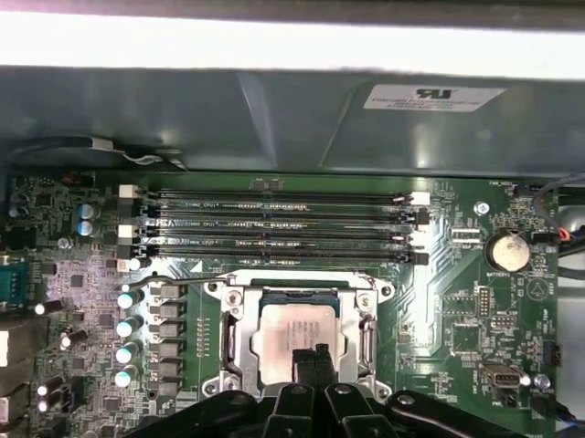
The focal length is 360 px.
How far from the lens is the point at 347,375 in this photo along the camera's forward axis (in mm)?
189

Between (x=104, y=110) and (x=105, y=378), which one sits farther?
(x=105, y=378)

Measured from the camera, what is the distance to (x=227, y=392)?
0.357ft

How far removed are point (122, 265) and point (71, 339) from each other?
4.4 cm

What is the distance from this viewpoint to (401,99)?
0.090 meters

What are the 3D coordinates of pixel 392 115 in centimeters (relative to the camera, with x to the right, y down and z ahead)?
(2.9, -3.1, 10.3)

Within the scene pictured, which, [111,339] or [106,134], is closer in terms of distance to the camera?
[106,134]

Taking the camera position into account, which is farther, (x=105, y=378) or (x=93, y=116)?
(x=105, y=378)

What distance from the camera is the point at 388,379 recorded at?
19.7 cm

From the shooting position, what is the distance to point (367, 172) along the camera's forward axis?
197 mm

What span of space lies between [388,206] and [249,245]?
0.078 metres

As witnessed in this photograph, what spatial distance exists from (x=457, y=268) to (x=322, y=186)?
0.087 m

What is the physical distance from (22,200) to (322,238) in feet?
0.539

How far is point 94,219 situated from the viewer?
19.6 cm

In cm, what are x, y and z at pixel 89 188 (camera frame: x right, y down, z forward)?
(-11.1, -1.9, 19.8)

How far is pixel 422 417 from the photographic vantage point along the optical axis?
0.101 metres

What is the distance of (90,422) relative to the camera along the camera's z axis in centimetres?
19.6

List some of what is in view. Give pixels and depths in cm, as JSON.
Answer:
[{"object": "chip", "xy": [292, 328], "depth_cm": 18.9}, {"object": "thin silver cover", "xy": [239, 346], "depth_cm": 19.0}, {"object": "green board", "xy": [438, 301], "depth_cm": 19.8}, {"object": "round silver battery", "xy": [508, 248], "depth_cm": 19.3}]
